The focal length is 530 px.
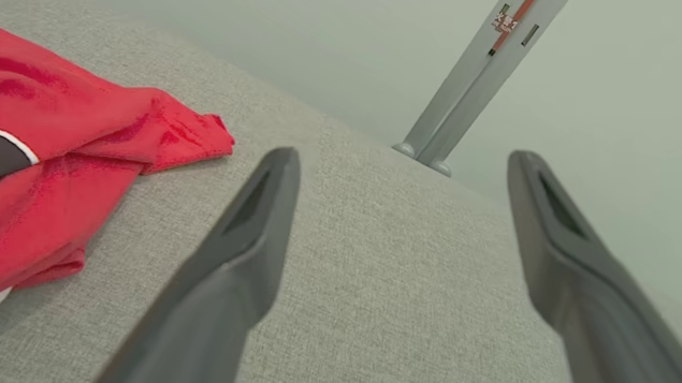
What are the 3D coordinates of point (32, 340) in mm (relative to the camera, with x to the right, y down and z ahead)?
(-124, 60, 227)

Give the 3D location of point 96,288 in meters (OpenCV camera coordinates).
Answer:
(-0.112, 0.044, 0.255)

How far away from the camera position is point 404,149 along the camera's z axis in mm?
832

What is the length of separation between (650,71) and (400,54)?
37.3 cm

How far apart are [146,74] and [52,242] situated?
213 millimetres

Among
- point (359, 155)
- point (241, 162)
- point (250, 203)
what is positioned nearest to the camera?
point (250, 203)

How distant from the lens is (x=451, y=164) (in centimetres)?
84.7

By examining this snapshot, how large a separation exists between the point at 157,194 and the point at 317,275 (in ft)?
0.339

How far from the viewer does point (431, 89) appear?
2.552ft

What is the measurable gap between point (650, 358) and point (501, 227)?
0.444 m

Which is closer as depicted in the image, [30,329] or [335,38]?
[30,329]

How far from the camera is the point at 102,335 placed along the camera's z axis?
241 mm

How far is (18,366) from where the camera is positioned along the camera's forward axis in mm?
218

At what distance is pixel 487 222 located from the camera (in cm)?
48.6

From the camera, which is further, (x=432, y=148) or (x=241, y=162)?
(x=432, y=148)

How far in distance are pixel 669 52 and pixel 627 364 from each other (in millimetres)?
810

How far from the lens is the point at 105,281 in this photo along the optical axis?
259 millimetres

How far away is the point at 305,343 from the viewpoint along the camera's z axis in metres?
0.283

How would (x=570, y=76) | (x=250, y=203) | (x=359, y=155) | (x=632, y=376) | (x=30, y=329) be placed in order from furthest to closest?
(x=570, y=76) → (x=359, y=155) → (x=30, y=329) → (x=250, y=203) → (x=632, y=376)

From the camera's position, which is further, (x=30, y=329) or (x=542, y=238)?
(x=30, y=329)

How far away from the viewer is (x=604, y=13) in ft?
2.254

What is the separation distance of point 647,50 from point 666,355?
793 mm

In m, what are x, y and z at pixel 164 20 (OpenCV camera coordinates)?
(-0.254, -0.248, 0.758)
